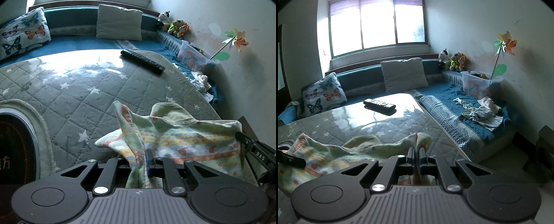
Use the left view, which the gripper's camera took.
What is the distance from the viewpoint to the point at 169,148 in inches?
8.03

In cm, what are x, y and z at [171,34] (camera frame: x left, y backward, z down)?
(-46.0, -159.5, -112.0)

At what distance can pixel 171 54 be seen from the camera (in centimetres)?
146.6

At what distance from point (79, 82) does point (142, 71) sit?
20.0 cm

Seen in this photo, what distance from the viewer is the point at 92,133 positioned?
0.217m

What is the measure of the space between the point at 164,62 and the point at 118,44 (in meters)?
1.066

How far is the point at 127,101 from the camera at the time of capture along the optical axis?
0.963 ft

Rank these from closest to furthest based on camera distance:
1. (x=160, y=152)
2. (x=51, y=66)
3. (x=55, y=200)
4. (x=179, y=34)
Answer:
(x=55, y=200), (x=160, y=152), (x=51, y=66), (x=179, y=34)

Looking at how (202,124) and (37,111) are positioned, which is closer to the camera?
(37,111)

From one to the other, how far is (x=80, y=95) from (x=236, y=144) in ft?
1.200

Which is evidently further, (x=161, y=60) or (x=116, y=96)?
(x=161, y=60)

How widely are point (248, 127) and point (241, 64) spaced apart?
0.661 metres

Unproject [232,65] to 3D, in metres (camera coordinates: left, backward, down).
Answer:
(-1.003, -1.077, -0.516)

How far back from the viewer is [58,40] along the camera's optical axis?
111.4cm

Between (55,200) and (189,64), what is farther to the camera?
(189,64)

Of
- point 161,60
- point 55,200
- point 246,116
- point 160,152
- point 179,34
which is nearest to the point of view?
point 55,200

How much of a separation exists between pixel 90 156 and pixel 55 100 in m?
0.143

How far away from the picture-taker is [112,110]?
264 mm

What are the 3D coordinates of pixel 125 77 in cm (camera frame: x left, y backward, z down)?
(3.4, -35.5, -9.6)

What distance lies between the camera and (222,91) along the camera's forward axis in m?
1.255

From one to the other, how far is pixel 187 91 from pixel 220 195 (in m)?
0.398

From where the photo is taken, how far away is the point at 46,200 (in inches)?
1.58

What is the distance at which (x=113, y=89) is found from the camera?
308mm
